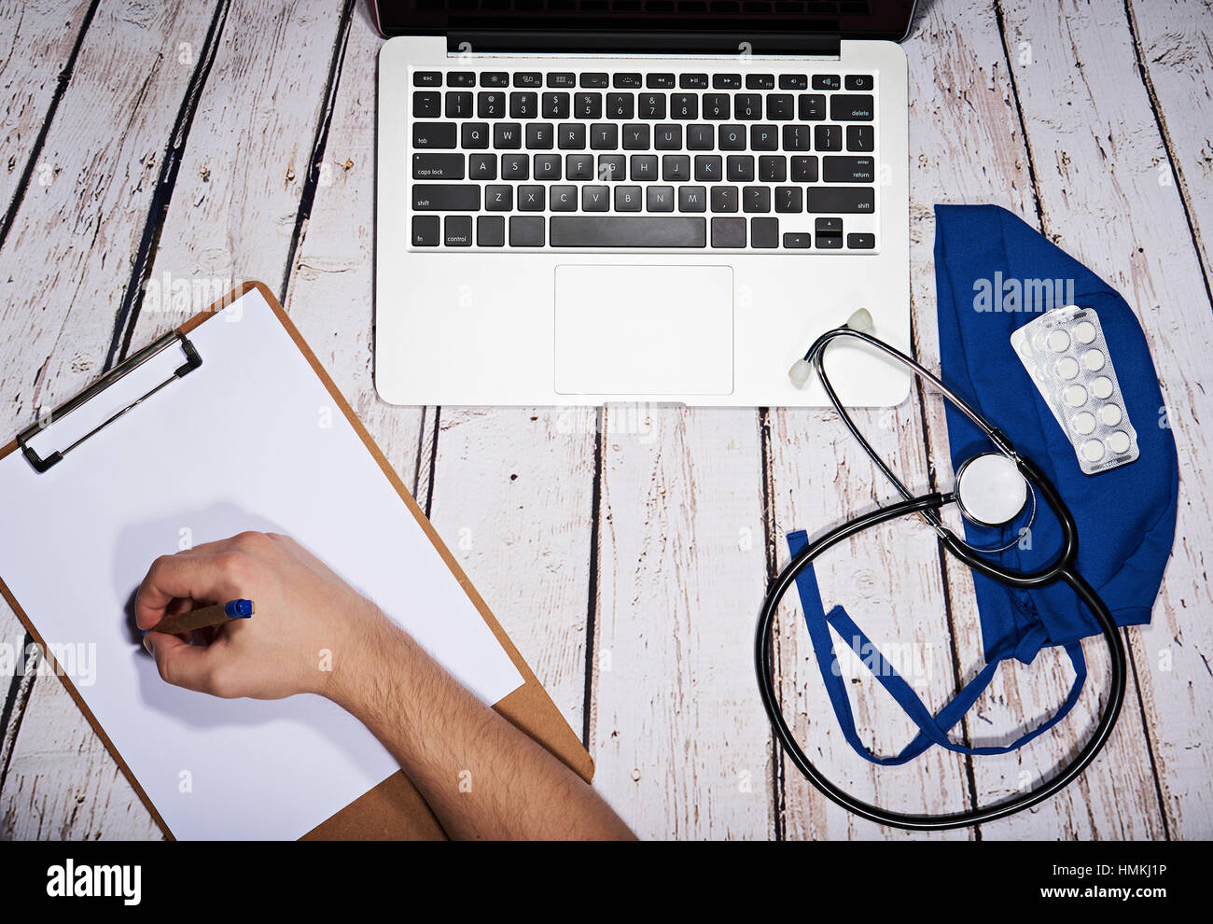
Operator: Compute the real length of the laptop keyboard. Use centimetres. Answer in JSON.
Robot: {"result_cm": 29.3}
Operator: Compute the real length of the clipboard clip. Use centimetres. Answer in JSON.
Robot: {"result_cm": 11.9}
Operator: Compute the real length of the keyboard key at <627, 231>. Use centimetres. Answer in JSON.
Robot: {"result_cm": 9.1}
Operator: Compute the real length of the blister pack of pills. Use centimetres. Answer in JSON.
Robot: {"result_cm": 10.1}
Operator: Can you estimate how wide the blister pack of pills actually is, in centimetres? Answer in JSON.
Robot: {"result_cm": 4.6}
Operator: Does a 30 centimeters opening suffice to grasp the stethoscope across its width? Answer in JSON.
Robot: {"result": true}
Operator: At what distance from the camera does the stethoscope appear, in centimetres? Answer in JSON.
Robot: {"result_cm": 63.1}
